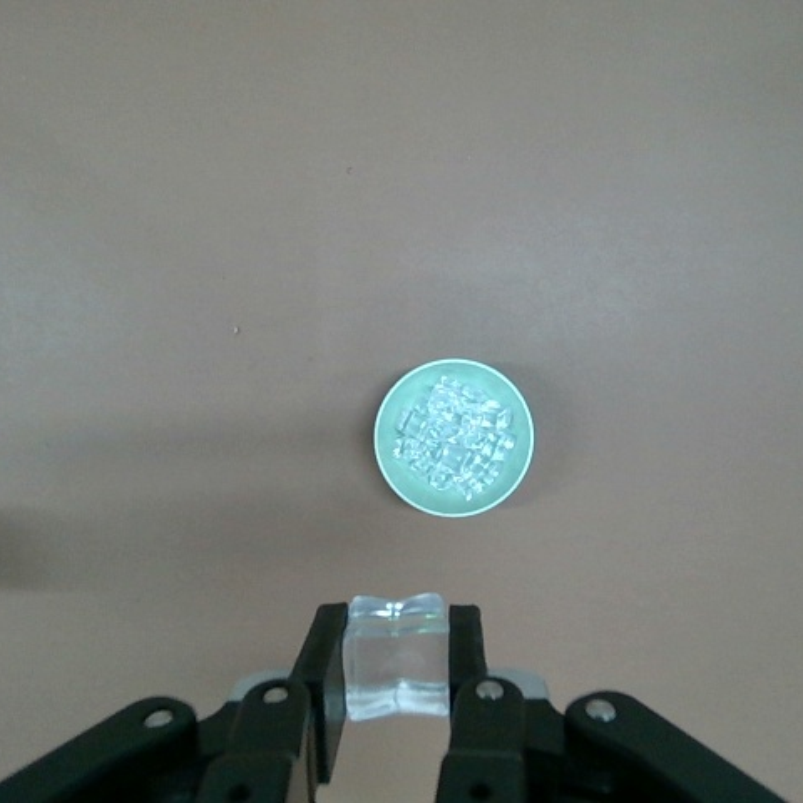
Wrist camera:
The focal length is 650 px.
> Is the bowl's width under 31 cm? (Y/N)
Y.
